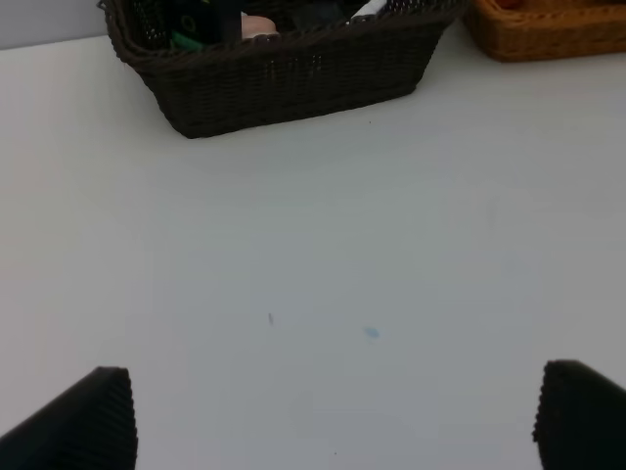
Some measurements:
<question>What depth does the camera see the dark basket near column 285, row 83 at? Use inches.</question>
<answer>Estimated at 18.4 inches.</answer>
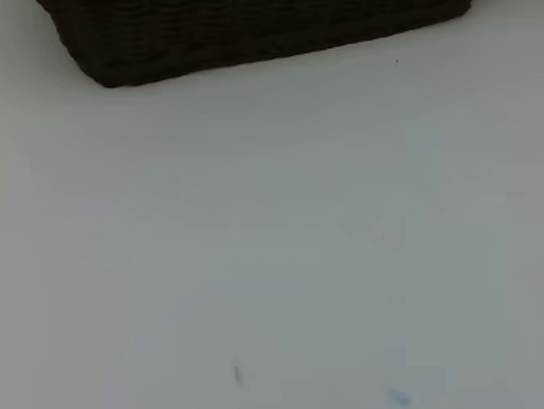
<question>What depth does the camera see point column 232, row 275 at? Use inches.</question>
<answer>Estimated at 16.6 inches.</answer>
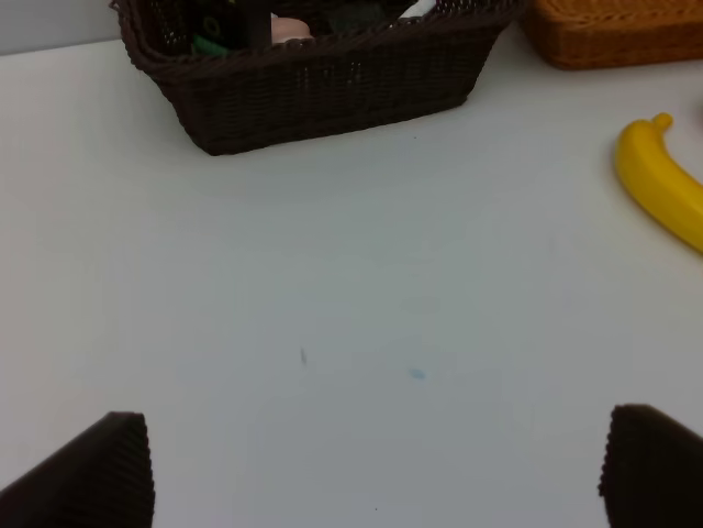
<question>What depth does the camera see the dark basket near column 320, row 89 at? Use inches.</question>
<answer>Estimated at 18.3 inches.</answer>
